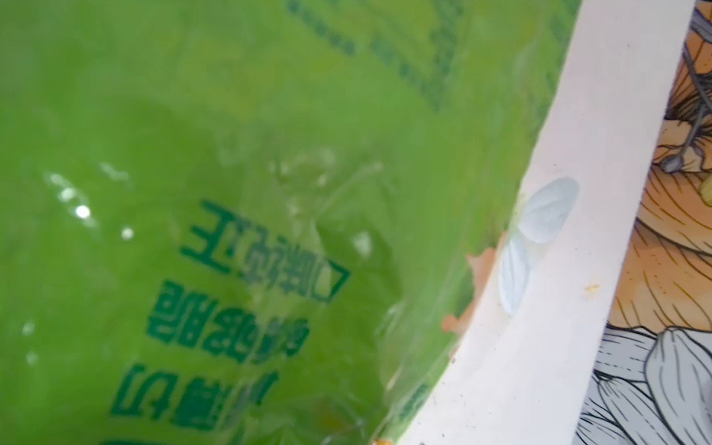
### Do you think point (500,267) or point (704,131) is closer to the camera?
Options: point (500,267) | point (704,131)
point (500,267)

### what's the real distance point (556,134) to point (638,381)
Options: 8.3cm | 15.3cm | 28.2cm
28.2cm

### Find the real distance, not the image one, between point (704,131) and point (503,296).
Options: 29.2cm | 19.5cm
29.2cm

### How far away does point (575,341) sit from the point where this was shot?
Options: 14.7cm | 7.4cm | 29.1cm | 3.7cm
29.1cm

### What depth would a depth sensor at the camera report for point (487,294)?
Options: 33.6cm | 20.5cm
20.5cm

